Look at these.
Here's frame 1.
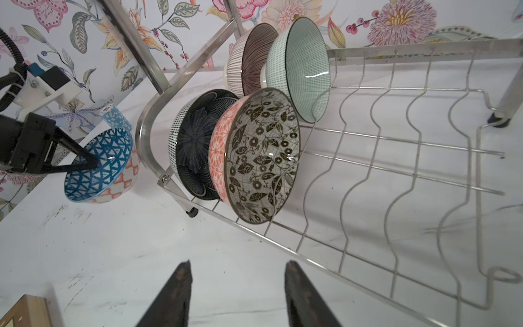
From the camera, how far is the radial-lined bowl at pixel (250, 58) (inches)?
10in
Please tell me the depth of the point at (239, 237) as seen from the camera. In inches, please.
11in
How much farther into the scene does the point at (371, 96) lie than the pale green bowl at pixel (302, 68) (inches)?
2in
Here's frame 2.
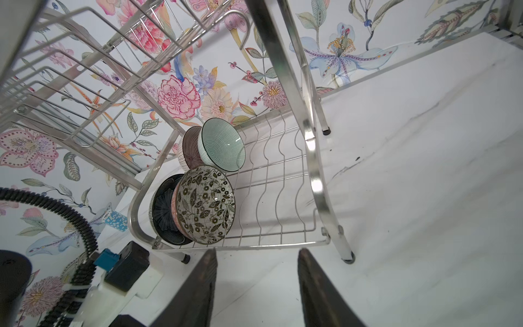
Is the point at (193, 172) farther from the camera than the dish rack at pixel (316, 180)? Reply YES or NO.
YES
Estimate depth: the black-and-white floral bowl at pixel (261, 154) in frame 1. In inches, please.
10in
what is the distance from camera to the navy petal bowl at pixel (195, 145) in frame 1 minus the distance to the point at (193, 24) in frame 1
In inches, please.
-11in
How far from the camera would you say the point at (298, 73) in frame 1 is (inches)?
12in
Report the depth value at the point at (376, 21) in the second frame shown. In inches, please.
15in
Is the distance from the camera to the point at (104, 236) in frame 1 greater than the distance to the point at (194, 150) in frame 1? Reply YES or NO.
YES
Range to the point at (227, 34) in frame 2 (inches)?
18in
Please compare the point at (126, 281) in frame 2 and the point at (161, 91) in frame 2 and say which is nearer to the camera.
the point at (126, 281) in frame 2
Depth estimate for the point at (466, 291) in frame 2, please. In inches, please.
7in
